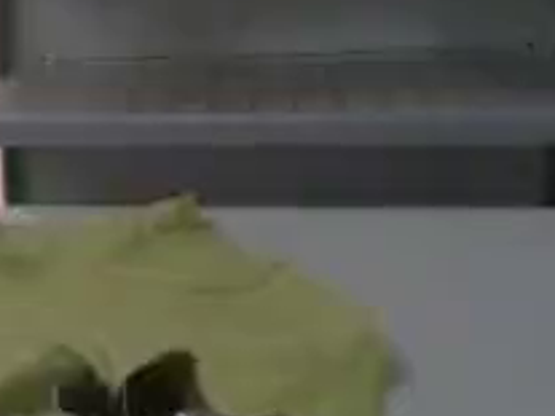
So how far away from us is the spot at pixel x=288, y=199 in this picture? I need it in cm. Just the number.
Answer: 156.6
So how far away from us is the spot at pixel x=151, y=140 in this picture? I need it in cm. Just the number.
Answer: 117.0
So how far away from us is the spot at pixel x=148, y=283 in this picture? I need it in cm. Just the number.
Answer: 50.5
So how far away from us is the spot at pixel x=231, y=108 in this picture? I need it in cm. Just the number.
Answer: 120.3
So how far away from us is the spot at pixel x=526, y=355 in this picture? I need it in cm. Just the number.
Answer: 44.4
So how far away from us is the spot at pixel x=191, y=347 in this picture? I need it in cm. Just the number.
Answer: 43.5
